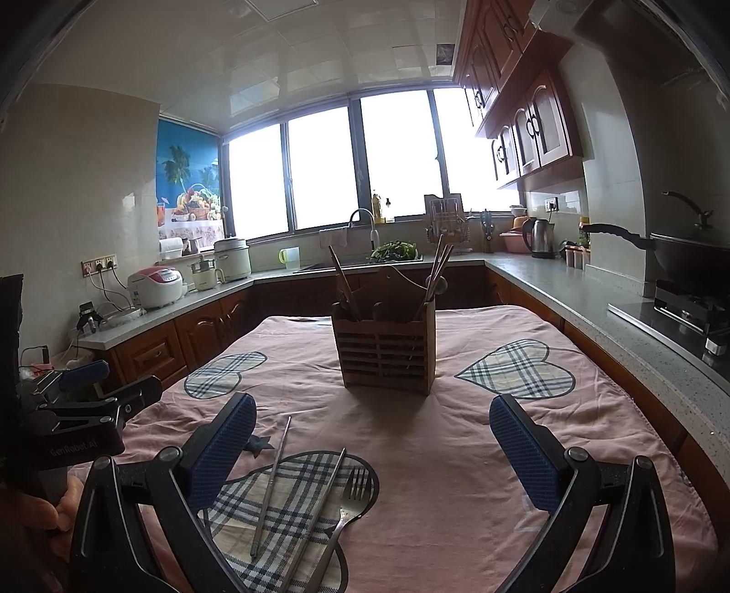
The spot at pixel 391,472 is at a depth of 0.26 m.
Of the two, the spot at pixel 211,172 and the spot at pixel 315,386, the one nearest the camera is the spot at pixel 315,386.
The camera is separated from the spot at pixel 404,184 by 2.11 m.
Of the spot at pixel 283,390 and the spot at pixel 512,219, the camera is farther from the spot at pixel 512,219.
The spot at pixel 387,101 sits 1.91 m from the camera.
